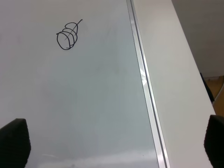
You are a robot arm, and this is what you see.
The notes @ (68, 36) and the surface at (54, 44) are 3.7 cm apart.
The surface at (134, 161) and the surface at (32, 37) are 33.9 cm apart.
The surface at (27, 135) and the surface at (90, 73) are 31.3 cm apart.
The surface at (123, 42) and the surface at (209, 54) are 53.8 cm apart.
